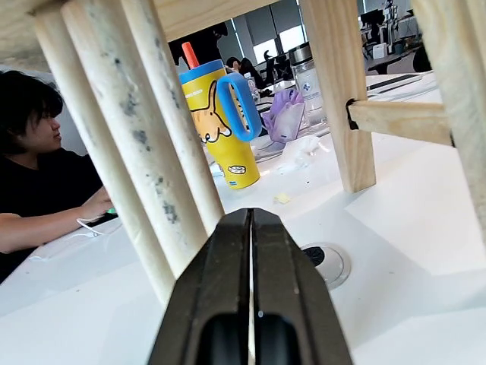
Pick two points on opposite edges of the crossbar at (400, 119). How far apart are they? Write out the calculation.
Real span ≈ 2.3 cm
Edge pixels: (398, 136), (403, 102)
Span in the image = sqrt((403 - 398)^2 + (136 - 102)^2) = 34 px
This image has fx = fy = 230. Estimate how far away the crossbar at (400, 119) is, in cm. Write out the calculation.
Depth = focal length * real span / span in the image = 230 * 2.3 / 34 = 15.6 cm
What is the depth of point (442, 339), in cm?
13.7
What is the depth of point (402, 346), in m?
0.142
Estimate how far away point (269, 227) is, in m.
0.075
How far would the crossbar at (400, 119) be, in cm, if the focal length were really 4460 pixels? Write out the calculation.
Depth = focal length * real span / span in the image = 4460 * 2.3 / 34 = 301.7 cm
